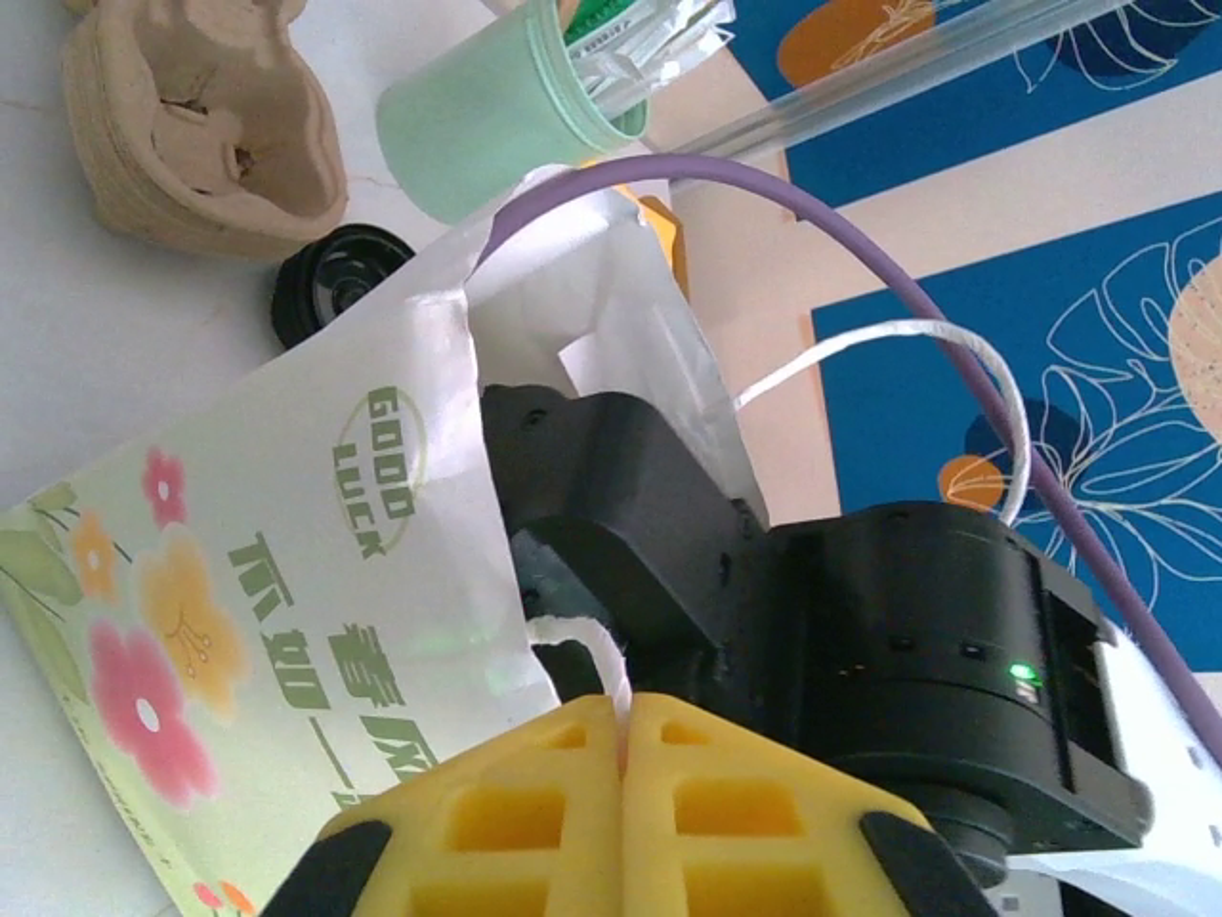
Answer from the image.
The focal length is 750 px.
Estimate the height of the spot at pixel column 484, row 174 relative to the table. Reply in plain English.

The spot at pixel column 484, row 174 is 5.9 cm above the table.

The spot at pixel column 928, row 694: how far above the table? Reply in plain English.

Relative to the table, the height of the spot at pixel column 928, row 694 is 32.5 cm.

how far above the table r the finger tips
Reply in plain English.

The tool tip's height over the table is 30.7 cm.

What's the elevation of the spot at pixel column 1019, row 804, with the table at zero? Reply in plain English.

Relative to the table, the height of the spot at pixel column 1019, row 804 is 33.7 cm.

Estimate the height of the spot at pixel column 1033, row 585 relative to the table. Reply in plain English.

The spot at pixel column 1033, row 585 is 34.5 cm above the table.

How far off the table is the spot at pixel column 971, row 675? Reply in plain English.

Relative to the table, the height of the spot at pixel column 971, row 675 is 33.3 cm.

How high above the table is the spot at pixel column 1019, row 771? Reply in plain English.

Measured up from the table, the spot at pixel column 1019, row 771 is at 33.9 cm.

